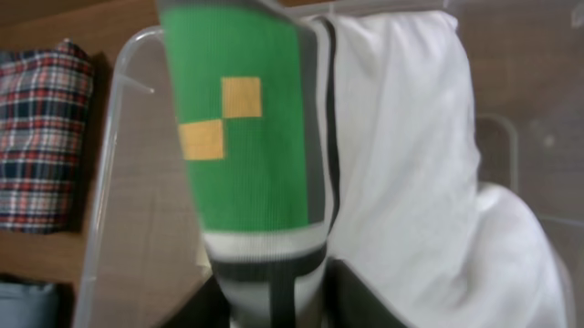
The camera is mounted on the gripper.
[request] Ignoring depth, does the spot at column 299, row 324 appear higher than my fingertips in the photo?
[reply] No.
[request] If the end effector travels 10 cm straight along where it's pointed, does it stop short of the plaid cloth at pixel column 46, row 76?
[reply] Yes.
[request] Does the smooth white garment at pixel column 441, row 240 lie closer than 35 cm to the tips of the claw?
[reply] Yes.
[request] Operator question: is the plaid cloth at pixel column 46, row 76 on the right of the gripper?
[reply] No.
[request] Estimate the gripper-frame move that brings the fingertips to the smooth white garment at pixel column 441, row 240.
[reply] 11.1 cm right; 7.1 cm down; 10.2 cm forward.
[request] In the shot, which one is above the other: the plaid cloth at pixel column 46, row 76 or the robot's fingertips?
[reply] The plaid cloth at pixel column 46, row 76.
